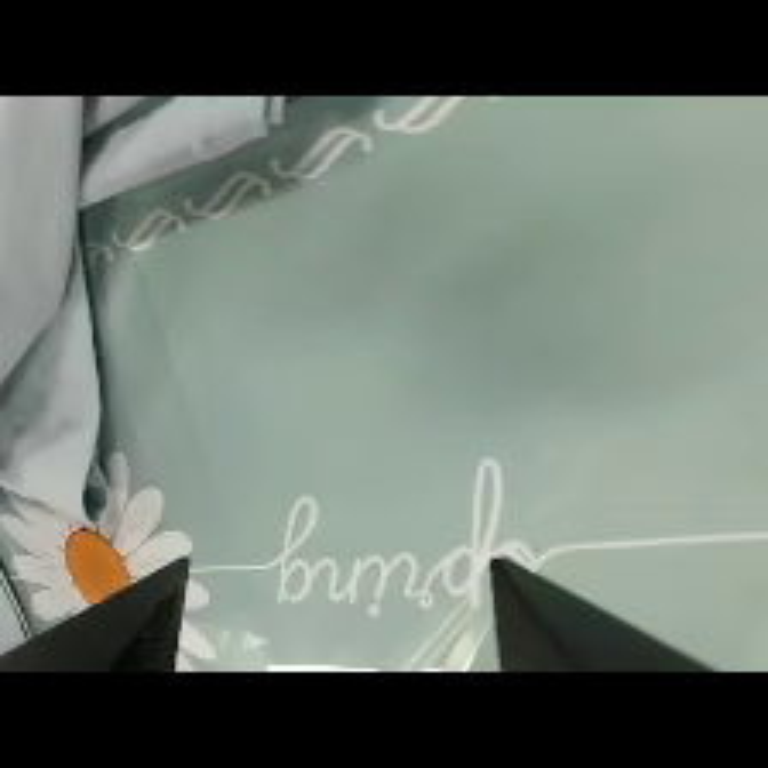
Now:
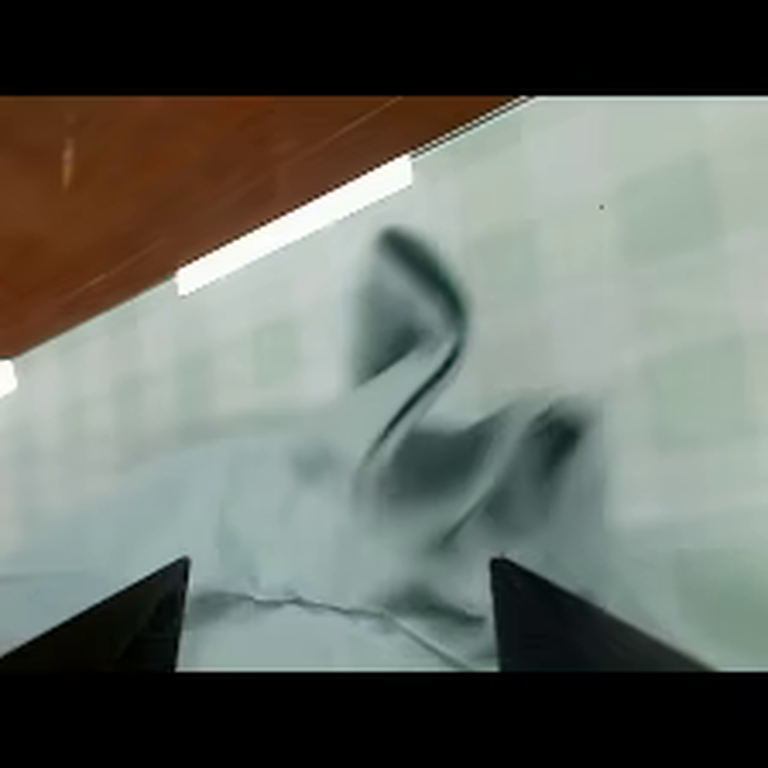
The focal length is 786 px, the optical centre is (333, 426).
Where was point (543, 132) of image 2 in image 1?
out of view
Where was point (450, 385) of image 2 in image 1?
out of view
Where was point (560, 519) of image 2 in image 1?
out of view
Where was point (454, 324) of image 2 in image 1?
out of view
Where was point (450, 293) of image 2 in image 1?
out of view
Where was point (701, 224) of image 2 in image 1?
out of view
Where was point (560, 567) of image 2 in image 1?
out of view
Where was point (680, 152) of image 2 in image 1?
out of view
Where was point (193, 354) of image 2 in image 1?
out of view
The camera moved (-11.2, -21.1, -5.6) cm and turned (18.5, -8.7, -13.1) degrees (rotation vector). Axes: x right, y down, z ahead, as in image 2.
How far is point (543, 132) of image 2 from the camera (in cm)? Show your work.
Match in image 1: out of view, so can't triangulate
Estimated depth ≈ 36.3 cm
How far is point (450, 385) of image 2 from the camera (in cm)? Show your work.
Match in image 1: out of view, so can't triangulate
Estimated depth ≈ 38.8 cm
